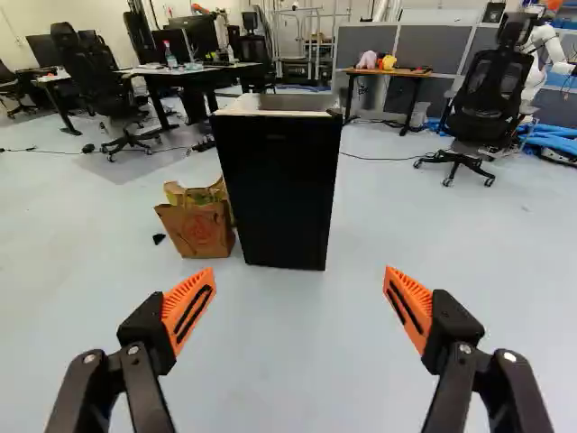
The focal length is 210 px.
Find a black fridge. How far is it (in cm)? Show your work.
Location: (278, 189)
Opposite edges: (224, 176), (334, 188)
Size in pixels = √((334 - 224)² + (188 - 176)²) = 111 px
Actual size ≈ 43.7 cm
Depth = focal length × actual size / size in pixels = 210 × 43.7 / 111 = 82.7 cm
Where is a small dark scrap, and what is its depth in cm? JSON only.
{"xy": [160, 239], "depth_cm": 135.5}
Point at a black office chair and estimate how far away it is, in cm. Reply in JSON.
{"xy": [486, 99], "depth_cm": 148.6}
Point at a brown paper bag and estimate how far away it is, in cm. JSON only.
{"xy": [194, 230], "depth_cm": 116.3}
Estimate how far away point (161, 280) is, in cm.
112.6
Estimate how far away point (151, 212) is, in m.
1.582
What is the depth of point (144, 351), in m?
0.103
